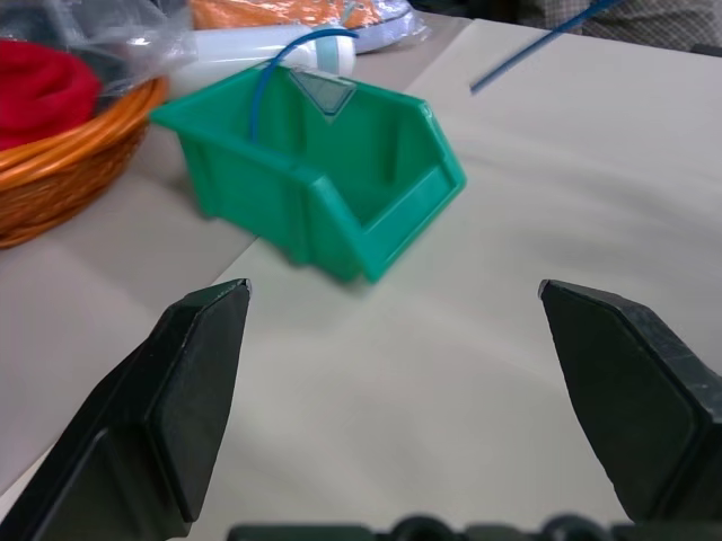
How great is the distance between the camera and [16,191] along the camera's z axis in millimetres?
252

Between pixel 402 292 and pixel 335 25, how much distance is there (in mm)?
356

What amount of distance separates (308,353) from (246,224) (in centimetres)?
10.6

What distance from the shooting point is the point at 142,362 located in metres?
0.07

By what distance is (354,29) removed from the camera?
492 mm

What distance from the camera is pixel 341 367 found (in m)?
0.23

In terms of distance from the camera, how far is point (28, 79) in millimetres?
268

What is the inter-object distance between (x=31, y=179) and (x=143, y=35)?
0.462 feet

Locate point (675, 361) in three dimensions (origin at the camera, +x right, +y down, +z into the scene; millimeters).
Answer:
(47, 13, 65)

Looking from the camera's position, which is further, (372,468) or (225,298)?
(372,468)

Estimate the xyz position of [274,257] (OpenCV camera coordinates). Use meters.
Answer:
(-0.055, -0.010, 0.288)

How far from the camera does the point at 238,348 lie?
0.09m

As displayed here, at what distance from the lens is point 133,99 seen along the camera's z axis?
0.30 meters

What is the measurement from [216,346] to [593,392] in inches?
2.72

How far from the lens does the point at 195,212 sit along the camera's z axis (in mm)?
322

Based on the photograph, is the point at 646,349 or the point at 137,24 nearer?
the point at 646,349

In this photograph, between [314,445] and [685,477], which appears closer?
[685,477]
